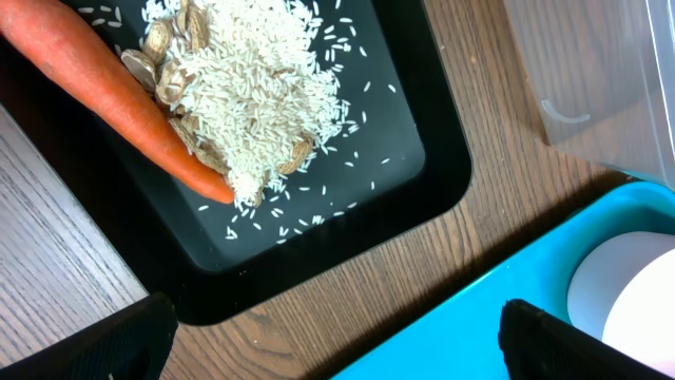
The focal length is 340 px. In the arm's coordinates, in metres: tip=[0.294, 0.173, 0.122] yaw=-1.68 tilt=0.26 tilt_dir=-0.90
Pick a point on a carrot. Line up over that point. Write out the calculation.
Carrot: pixel (43, 27)
Where the gripper would land: (301, 190)
Error right in the image ≈ -0.110 m
Error up in the image ≈ 0.086 m
Image right, in the arm's axes = (cos(yaw), sin(yaw)) = (cos(-1.68), sin(-1.68)) = (-0.109, -0.994)
Image up, in the arm's axes = (-sin(yaw), cos(yaw)) = (0.994, -0.109)
Move = error right · image right + error up · image up = -0.110 · (-0.109, -0.994) + 0.086 · (0.994, -0.109) = (0.097, 0.100) m
New position = tip + move = (0.294, 0.173) + (0.097, 0.100) = (0.391, 0.273) m
Length of the move = √(0.097² + 0.100²) = 0.139 m
Lined up before moving (within 0.02 m)? 0.139 ≥ 0.02, so no
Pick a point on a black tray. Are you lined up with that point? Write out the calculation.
Black tray: pixel (218, 274)
Where the gripper would land: (301, 190)
Error right in the image ≈ -0.053 m
Error up in the image ≈ -0.054 m
Image right, in the arm's axes = (cos(yaw), sin(yaw)) = (cos(-1.68), sin(-1.68)) = (-0.109, -0.994)
Image up, in the arm's axes = (-sin(yaw), cos(yaw)) = (0.994, -0.109)
Move = error right · image right + error up · image up = -0.053 · (-0.109, -0.994) + (-0.054) · (0.994, -0.109) = (-0.048, 0.059) m
New position = tip + move = (0.294, 0.173) + (-0.048, 0.059) = (0.246, 0.232) m
Length of the move = √((-0.048)² + 0.059²) = 0.076 m
Lined up (within 0.02 m)? 0.076 ≥ 0.02, so no
